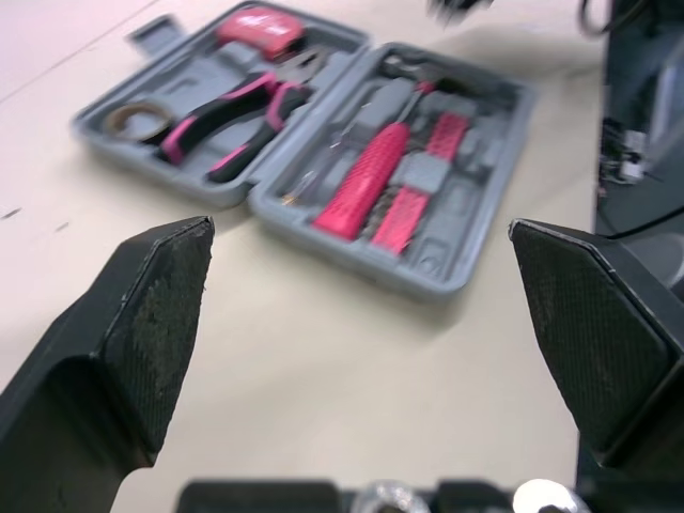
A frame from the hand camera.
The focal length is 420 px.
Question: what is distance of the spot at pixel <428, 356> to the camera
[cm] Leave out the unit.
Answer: 18.8

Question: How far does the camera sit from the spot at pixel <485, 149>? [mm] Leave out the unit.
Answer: 280

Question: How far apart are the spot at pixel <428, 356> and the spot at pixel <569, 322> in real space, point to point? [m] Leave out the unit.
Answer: 0.117

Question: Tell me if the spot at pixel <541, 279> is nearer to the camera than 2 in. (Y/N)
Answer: N

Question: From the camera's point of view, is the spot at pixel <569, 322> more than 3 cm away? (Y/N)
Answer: Y

